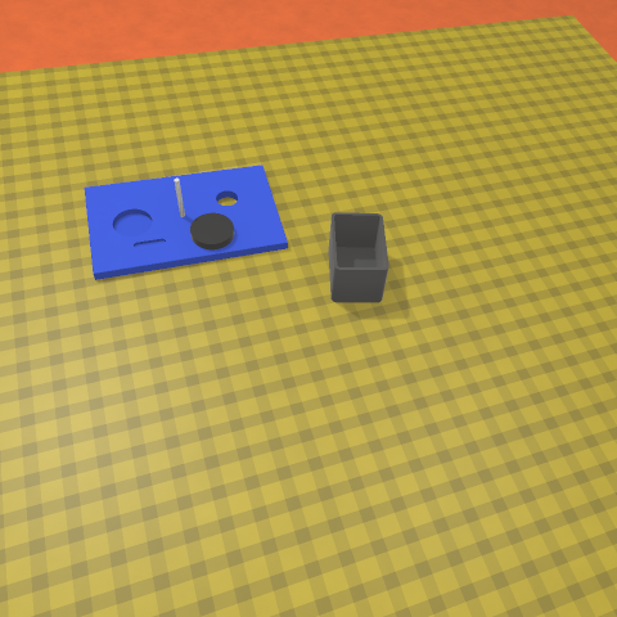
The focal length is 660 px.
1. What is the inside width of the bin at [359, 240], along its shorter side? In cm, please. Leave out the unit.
4.4
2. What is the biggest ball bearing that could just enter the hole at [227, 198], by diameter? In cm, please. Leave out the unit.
2.2
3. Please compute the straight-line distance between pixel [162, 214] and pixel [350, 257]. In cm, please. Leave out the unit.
18.9
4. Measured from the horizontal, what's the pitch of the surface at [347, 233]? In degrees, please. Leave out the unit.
90
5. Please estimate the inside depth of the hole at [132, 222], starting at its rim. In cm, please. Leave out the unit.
0.7
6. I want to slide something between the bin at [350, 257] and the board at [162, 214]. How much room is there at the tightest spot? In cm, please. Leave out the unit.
4.0
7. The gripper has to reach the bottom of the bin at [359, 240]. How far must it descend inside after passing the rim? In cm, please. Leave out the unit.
4.6
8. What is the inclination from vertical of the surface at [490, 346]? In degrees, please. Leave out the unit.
90
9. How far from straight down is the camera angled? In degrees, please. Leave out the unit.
36
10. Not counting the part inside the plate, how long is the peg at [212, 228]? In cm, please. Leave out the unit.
0.8
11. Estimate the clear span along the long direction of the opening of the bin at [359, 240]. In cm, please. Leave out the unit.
6.4
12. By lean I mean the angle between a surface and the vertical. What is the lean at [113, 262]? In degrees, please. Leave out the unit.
89
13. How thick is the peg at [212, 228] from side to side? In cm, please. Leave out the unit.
4.1
